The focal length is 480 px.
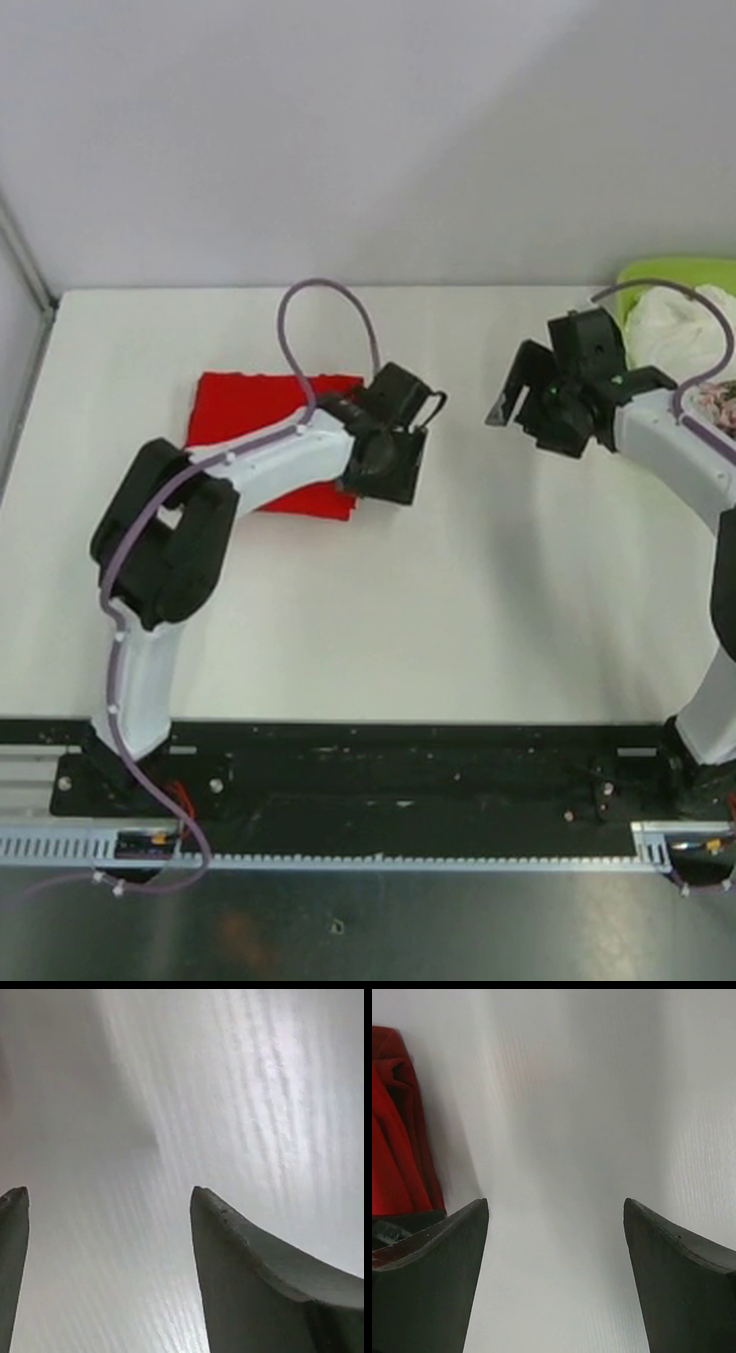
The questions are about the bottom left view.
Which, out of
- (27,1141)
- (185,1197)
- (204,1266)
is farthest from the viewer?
(185,1197)

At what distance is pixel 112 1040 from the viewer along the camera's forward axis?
0.152 m

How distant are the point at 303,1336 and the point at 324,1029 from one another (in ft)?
0.400

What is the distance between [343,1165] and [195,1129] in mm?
59

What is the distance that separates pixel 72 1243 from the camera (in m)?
0.182

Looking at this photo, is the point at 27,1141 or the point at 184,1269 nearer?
the point at 27,1141

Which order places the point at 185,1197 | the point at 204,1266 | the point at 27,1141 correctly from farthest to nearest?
1. the point at 185,1197
2. the point at 27,1141
3. the point at 204,1266

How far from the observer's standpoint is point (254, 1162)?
181mm

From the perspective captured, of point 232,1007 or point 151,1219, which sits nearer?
point 232,1007

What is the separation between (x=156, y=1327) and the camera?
20.7 centimetres

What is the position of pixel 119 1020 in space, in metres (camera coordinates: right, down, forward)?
(-0.020, -0.049, 0.150)

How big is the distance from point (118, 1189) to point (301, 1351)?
0.116 m

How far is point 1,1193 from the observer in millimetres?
168

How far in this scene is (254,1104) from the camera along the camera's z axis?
17.1 centimetres

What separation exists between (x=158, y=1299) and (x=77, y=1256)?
4.0cm

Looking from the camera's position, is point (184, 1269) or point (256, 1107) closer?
point (256, 1107)

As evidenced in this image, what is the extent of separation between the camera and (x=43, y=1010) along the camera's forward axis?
0.144 metres

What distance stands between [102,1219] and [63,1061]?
0.062 meters

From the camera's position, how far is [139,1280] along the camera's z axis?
195mm

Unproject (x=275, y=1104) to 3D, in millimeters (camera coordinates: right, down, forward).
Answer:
(32, -24, 172)

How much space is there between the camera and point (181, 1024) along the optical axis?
15.4cm

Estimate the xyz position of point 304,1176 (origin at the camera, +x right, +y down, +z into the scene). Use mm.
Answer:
(45, 2, 187)

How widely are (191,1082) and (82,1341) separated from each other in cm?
12.1
